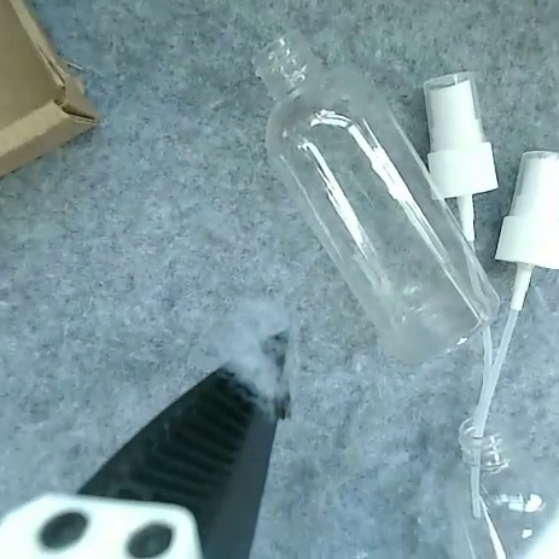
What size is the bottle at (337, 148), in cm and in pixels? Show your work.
Real size ≈ 13.4 cm
Edge pixels: (273, 40), (455, 346)
Size in the image = √((455 - 273)² + (346 - 40)²) = 356 px
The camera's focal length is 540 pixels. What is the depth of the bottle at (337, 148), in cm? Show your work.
Distance = focal length × real size / size in the image = 540 × 13.4 / 356 = 20.3 cm
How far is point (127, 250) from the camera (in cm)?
19.5
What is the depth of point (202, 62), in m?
0.187
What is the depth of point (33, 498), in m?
0.205
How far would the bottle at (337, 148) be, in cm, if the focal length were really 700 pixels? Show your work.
Distance = focal length × real size / size in the image = 700 × 13.4 / 356 = 26.3 cm
